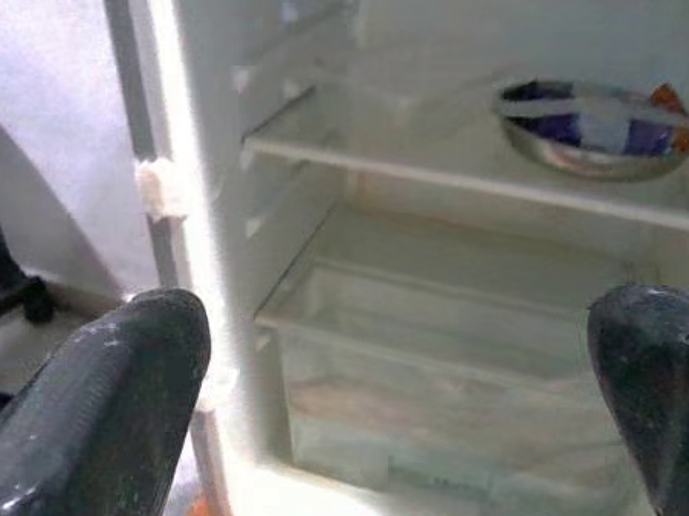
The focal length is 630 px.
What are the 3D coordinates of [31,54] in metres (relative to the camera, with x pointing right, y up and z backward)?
(-0.448, 0.291, -0.909)

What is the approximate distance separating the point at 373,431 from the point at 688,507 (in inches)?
22.22

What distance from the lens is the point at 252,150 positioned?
1.663 ft

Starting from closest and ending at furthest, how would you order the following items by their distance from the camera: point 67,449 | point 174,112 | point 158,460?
point 67,449 < point 158,460 < point 174,112

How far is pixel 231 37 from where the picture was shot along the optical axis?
0.45 m

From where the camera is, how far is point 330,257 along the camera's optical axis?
0.69 meters

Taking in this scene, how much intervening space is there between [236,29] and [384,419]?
37.4cm

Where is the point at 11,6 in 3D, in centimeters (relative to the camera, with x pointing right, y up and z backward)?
(-45.7, 34.4, -87.5)

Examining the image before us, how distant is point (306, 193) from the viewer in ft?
2.08

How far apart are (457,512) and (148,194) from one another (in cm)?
45.3

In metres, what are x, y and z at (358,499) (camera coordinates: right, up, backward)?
(0.014, -0.260, -0.656)

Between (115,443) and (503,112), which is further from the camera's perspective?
(503,112)

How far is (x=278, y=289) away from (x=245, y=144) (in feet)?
0.56

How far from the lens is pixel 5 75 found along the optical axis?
0.94 m

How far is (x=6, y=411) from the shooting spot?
0.07 metres

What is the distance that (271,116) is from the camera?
0.53 m

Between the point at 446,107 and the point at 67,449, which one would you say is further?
the point at 446,107

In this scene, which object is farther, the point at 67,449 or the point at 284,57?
the point at 284,57

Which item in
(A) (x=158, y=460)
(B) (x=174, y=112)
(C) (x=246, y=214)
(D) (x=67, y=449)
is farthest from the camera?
(C) (x=246, y=214)

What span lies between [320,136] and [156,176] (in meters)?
0.14

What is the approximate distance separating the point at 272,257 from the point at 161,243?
0.494ft

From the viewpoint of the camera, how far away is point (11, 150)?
3.347 feet

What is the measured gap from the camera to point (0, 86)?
3.132 ft
